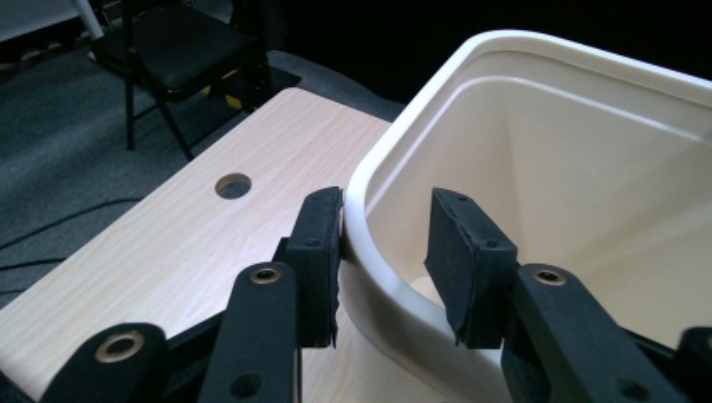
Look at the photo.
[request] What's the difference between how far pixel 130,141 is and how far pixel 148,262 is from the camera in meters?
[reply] Looks like 0.977 meters.
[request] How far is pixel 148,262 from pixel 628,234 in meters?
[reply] I'd say 0.462 meters.
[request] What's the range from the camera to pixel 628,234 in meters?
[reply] Pixel 628,234 sits about 0.226 meters away.
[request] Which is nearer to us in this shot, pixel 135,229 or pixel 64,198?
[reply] Pixel 135,229 is nearer.
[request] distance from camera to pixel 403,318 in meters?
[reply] Its depth is about 0.084 meters.
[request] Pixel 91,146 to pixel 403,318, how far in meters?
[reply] It's about 1.743 meters.
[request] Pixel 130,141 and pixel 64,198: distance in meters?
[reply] Close to 0.299 meters.
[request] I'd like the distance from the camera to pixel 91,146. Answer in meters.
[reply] 1.442 meters from the camera.
